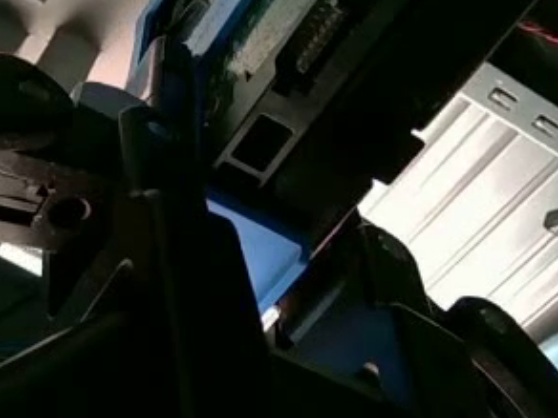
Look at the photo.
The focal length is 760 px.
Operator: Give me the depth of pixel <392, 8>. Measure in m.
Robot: Approx. 0.11 metres
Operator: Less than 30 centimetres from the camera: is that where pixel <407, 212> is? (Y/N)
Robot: N
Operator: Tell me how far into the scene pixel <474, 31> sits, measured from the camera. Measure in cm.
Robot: Approx. 12 centimetres
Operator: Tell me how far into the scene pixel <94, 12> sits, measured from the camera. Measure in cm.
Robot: Approx. 44 centimetres
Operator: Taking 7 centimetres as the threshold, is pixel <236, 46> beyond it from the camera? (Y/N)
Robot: Y
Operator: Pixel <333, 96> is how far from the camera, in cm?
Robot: Approx. 12 centimetres
